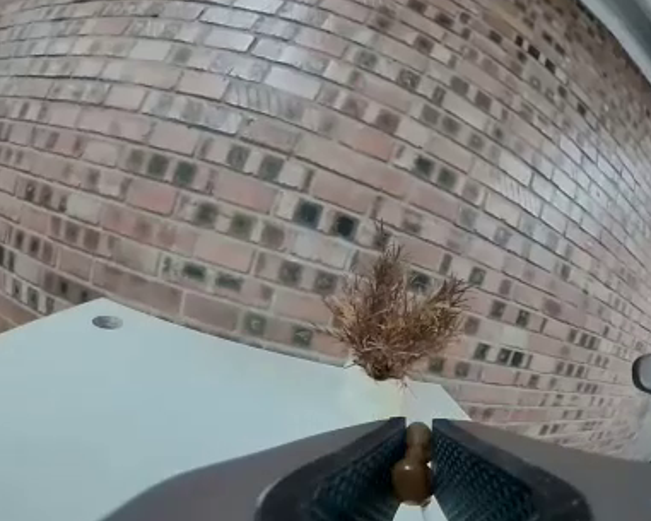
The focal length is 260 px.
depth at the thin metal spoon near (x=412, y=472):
7.4 cm
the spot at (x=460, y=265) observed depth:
53.2 cm
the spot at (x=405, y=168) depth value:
52.1 cm
